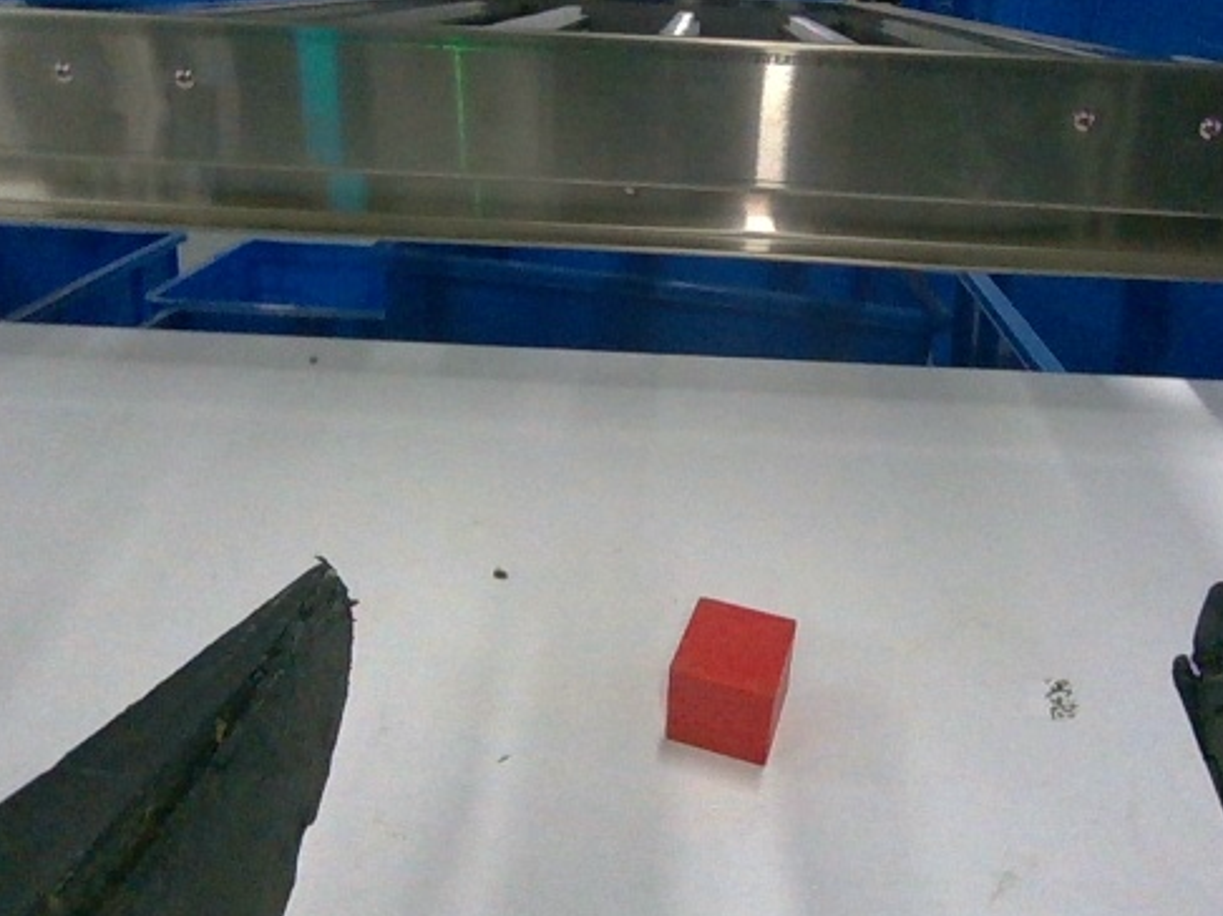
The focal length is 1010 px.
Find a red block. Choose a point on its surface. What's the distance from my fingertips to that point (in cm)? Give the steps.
Where the fingertips would meet: pixel (771, 606), depth ≈ 10.1 cm
Red block: pixel (728, 670), depth ≈ 32.5 cm
Ahead = object depth - fingertip depth = 32.5 - 10.1 = 22.4 cm
Right of the fingertips ≈ 0.6 cm
Down from the fingertips ≈ 7.2 cm
Straight-line distance = √(ahead² + right² + down²) = √(22.4² + 0.6² + 7.2²) = 23.5 cm
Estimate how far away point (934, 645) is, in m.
0.383
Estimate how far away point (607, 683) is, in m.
0.360
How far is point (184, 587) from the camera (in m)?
0.397
